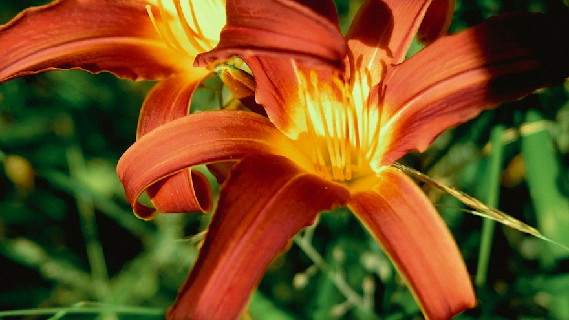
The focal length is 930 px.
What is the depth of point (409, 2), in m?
0.255
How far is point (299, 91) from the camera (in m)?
0.267
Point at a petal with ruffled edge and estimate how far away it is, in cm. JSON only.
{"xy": [68, 47], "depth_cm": 26.2}
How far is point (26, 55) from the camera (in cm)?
25.8
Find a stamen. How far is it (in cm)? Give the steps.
Location: (342, 121)
Edge pixels: (342, 181), (351, 63)
Apparent span = sqrt((351 - 342)^2 + (181 - 63)^2) = 118 px
Actual span: about 3.5 cm
Distance from the camera = focal length * actual span / apparent span = 930 * 3.5 / 118 = 27.6 cm
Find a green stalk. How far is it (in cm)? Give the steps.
Location: (491, 203)
Edge pixels: (481, 287), (499, 125)
Apparent span = sqrt((499 - 481)^2 + (287 - 125)^2) = 163 px
Actual span: about 5.2 cm
Distance from the camera = focal length * actual span / apparent span = 930 * 5.2 / 163 = 29.7 cm
